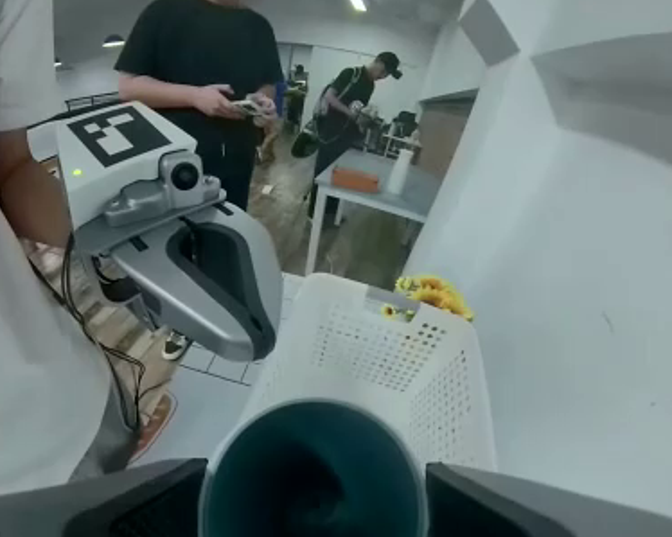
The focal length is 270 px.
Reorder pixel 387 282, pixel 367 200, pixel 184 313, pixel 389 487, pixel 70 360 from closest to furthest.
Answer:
pixel 389 487
pixel 184 313
pixel 70 360
pixel 367 200
pixel 387 282

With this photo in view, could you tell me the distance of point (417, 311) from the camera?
388 millimetres

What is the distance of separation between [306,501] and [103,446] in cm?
39.5

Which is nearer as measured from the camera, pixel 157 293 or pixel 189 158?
pixel 157 293

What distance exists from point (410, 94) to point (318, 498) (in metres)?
6.386

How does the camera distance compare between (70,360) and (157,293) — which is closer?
(157,293)

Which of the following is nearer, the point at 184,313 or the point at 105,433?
the point at 184,313

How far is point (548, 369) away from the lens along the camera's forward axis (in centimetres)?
48.0

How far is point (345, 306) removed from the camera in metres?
0.406

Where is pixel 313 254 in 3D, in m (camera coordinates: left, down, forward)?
(0.143, -0.094, 1.730)

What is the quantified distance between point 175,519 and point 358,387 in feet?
1.502

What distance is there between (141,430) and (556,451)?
782 mm

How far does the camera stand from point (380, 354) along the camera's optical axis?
43.6 centimetres

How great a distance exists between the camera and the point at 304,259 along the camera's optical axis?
87.16 inches

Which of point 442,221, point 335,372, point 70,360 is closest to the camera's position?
point 70,360

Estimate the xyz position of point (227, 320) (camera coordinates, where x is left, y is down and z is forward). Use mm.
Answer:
(51, 23, 118)

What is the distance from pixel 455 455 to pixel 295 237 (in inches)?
91.23

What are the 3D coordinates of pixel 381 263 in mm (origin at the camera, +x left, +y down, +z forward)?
(-407, -53, 2401)

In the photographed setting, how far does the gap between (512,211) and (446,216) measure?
252mm

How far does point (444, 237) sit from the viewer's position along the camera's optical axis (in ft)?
3.428

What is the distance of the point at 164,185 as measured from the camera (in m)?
0.149

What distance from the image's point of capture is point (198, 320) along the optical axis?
11.5 centimetres

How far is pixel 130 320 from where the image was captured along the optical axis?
1.323 metres
